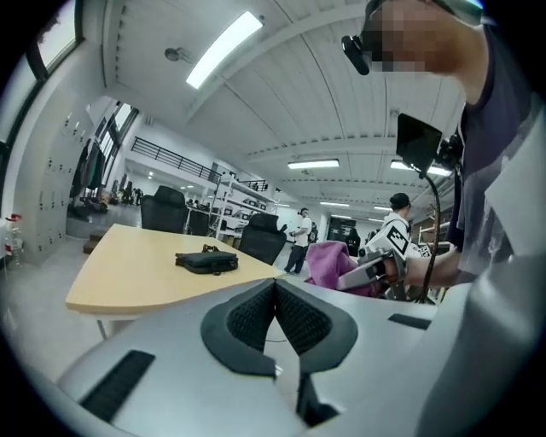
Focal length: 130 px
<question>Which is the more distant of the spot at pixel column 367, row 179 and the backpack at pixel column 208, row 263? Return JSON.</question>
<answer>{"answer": "spot at pixel column 367, row 179"}</answer>
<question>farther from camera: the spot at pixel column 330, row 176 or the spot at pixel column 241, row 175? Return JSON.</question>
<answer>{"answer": "spot at pixel column 241, row 175"}</answer>
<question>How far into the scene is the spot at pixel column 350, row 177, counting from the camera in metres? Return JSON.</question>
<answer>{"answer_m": 3.48}</answer>
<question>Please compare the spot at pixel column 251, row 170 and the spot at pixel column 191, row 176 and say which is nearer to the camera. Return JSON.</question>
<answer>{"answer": "spot at pixel column 251, row 170"}</answer>
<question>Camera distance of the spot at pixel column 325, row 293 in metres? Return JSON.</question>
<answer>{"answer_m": 0.08}</answer>
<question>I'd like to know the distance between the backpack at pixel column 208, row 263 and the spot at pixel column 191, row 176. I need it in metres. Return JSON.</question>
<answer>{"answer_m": 5.95}</answer>
